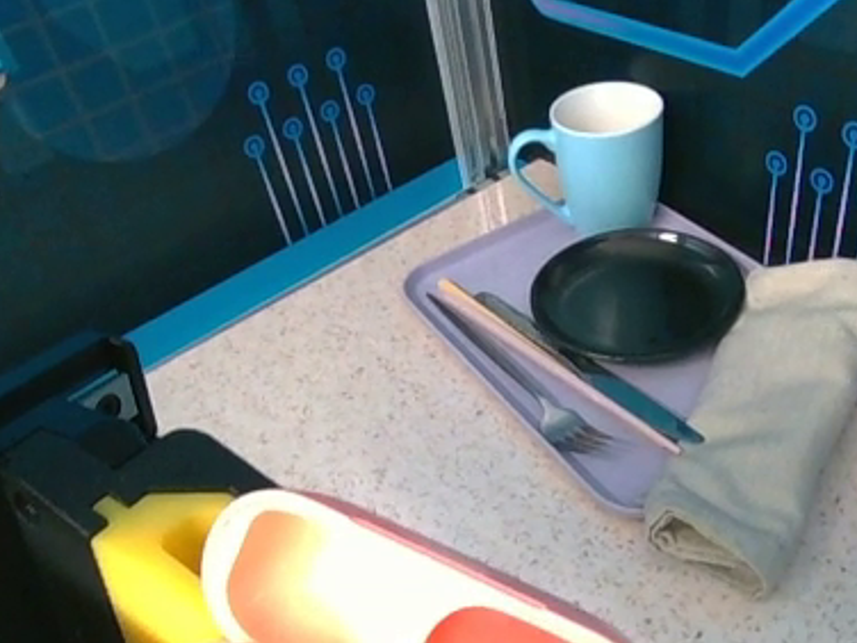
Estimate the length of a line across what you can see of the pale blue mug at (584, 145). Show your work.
True size ≈ 11.4 cm
Edges: (584, 85), (584, 235)
Apparent size = 235 − 85 = 150 px
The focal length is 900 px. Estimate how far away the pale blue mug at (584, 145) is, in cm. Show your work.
Depth = focal length × true size ÷ apparent size = 900 × 11.4 ÷ 150 = 68.4 cm
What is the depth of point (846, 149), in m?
0.565
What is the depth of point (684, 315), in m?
0.617
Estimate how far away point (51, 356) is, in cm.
15.7
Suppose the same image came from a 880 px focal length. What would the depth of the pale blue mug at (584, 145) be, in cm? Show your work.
Depth = focal length × true size ÷ apparent size = 880 × 11.4 ÷ 150 = 66.9 cm
